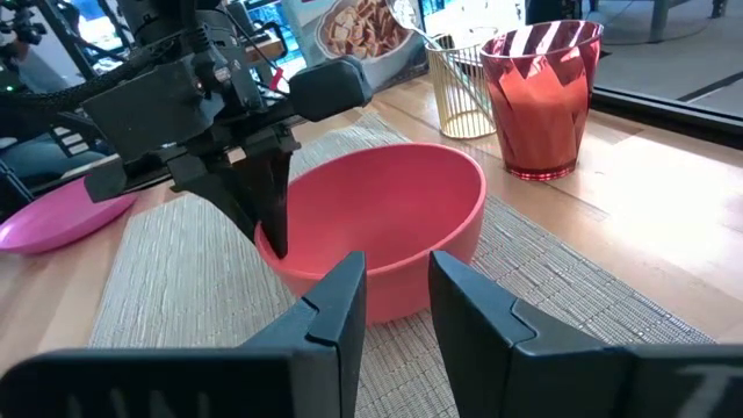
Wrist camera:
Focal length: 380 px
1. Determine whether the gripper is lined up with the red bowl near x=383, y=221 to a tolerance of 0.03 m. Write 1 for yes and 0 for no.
0
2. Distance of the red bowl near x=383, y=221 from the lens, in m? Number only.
0.31
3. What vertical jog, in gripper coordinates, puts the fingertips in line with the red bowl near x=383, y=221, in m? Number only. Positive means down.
0.06
